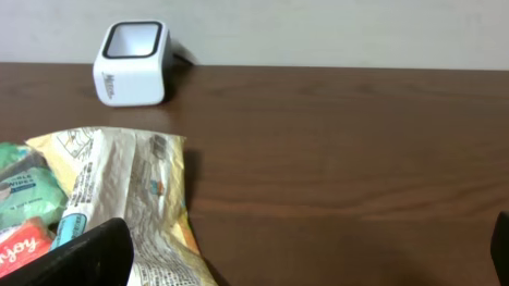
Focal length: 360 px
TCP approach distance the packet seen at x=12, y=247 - 0.109 m
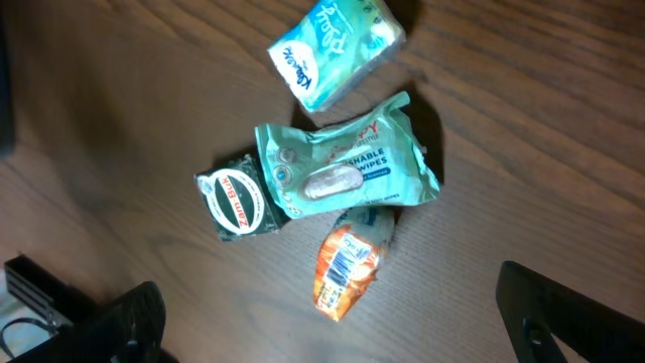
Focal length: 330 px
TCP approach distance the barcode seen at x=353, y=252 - 0.092 m
